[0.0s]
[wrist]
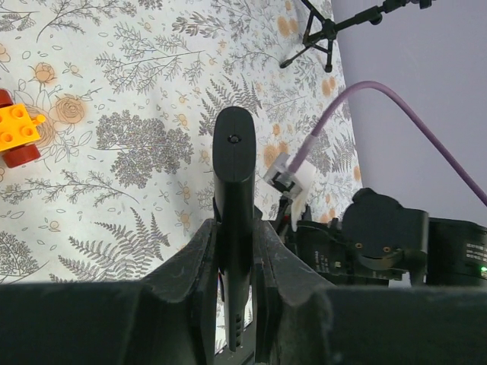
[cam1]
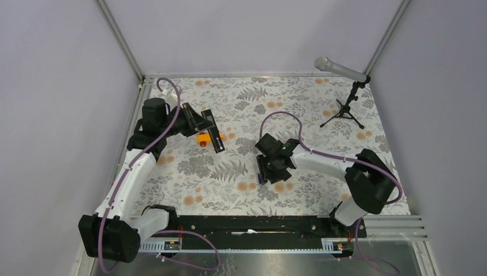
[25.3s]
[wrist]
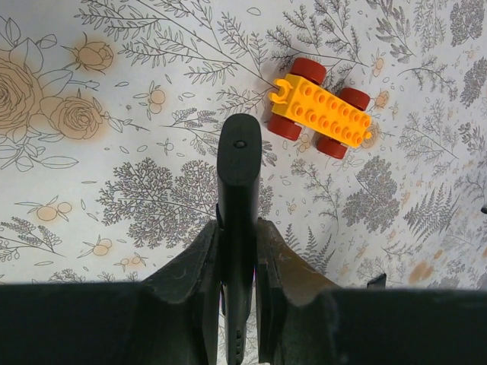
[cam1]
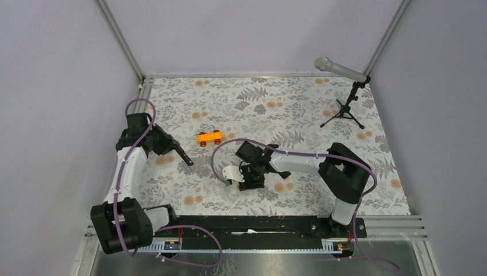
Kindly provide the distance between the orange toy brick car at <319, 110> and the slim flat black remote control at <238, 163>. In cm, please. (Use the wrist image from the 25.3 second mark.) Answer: Around 17.9 centimetres.
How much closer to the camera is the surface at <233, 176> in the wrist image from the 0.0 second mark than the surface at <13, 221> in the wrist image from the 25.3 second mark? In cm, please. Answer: 10.4 centimetres.
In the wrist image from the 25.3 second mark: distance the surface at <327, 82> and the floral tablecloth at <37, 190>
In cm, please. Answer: Around 24.1 centimetres.
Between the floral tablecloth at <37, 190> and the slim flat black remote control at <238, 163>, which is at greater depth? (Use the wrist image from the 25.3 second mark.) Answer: The floral tablecloth.
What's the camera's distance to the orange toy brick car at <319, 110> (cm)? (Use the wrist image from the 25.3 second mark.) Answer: Around 26.1 centimetres.
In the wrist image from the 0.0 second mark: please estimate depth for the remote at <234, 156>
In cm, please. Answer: Around 10.6 centimetres.
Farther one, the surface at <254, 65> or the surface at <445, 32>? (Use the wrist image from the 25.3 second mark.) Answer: The surface at <445, 32>.
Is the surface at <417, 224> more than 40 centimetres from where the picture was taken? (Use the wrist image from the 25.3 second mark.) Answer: Yep.
